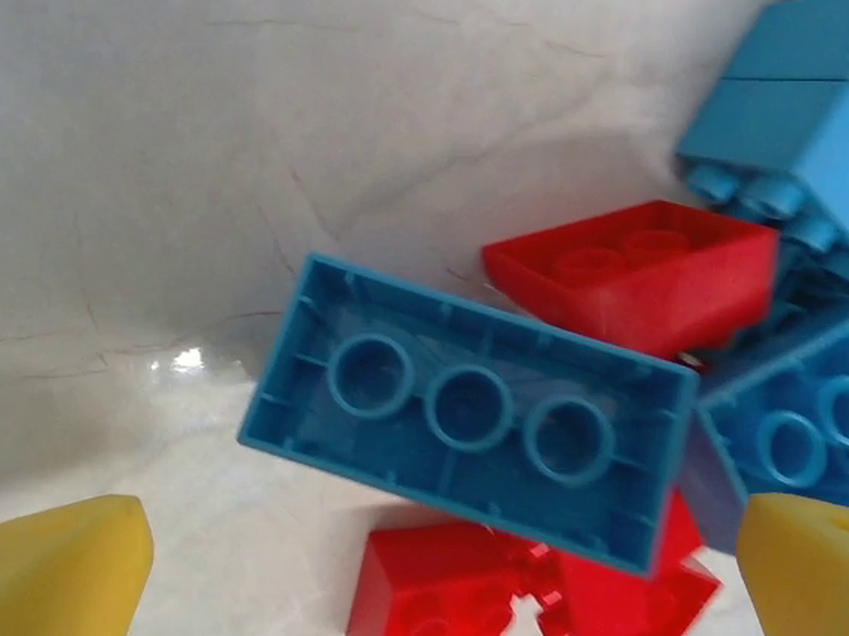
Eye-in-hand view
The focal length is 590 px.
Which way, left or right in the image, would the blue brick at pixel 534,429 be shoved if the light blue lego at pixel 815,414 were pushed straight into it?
left

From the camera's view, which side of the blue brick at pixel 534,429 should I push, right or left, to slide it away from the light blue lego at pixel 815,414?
right

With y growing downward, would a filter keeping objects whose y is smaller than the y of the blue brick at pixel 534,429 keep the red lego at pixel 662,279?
yes

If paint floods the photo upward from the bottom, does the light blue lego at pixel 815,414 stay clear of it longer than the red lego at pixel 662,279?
no

